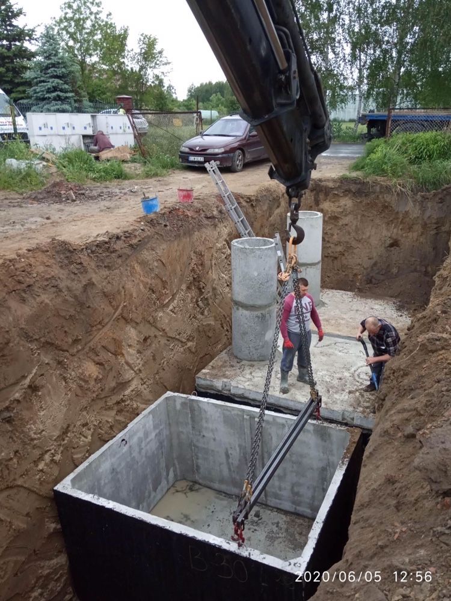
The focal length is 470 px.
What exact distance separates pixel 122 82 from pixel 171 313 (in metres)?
25.5

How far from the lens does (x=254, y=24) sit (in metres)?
2.76

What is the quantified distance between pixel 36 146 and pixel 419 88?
11.2 m

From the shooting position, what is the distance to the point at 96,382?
6.00m

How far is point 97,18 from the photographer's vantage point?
98.6 ft

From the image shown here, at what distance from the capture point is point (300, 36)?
3184 mm

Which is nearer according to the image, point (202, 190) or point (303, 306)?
point (303, 306)

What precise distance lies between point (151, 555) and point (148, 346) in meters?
2.83

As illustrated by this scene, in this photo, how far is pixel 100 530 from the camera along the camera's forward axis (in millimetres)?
5098

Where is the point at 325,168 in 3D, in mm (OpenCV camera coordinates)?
(2856, -3787, 13492)

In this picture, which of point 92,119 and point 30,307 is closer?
point 30,307

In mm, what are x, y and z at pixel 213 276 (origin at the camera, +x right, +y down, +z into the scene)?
(-225, -445, 8586)

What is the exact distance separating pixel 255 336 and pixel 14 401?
12.3ft

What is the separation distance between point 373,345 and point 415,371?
5.59 ft

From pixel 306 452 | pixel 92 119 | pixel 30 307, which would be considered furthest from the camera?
pixel 92 119

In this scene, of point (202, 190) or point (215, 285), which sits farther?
point (202, 190)

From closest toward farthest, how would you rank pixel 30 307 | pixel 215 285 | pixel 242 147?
1. pixel 30 307
2. pixel 215 285
3. pixel 242 147

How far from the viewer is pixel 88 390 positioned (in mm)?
5898

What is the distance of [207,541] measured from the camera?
175 inches

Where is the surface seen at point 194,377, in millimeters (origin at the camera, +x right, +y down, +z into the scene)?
(-527, 1314, 7996)

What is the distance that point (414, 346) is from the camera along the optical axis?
4785mm

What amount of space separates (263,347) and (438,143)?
7925 millimetres

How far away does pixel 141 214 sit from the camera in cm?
773
